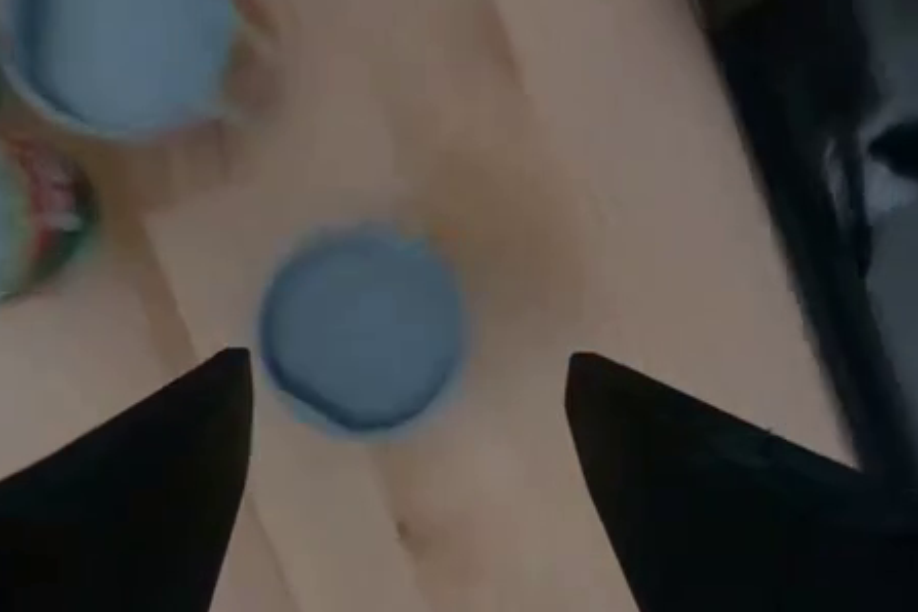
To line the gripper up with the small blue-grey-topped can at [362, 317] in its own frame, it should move 1.1 cm to the left and 2.7 cm down.
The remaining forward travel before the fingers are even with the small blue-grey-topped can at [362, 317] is 9.1 cm.
